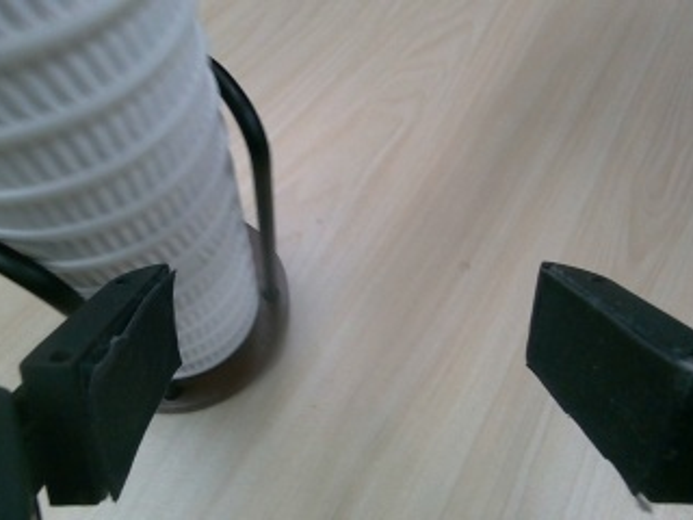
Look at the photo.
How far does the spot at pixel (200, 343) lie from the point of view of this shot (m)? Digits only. 0.187
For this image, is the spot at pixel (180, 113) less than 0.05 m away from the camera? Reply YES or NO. NO.
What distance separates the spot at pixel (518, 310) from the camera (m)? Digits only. 0.259
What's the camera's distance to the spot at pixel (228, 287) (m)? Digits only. 0.175
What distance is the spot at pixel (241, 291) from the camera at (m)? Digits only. 0.190
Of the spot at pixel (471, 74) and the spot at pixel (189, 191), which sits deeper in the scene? spot at pixel (471, 74)
